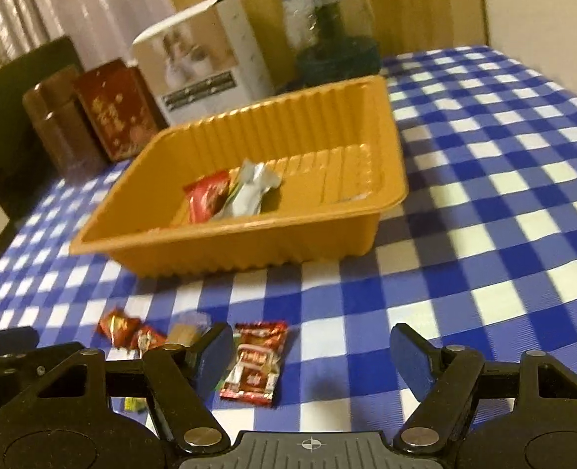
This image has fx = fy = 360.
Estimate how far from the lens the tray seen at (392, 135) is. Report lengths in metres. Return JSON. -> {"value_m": 0.248}
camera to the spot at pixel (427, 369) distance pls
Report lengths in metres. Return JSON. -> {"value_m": 0.091}
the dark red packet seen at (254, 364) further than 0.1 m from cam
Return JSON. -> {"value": true}
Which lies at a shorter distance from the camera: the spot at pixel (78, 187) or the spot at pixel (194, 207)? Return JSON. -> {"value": "spot at pixel (194, 207)"}
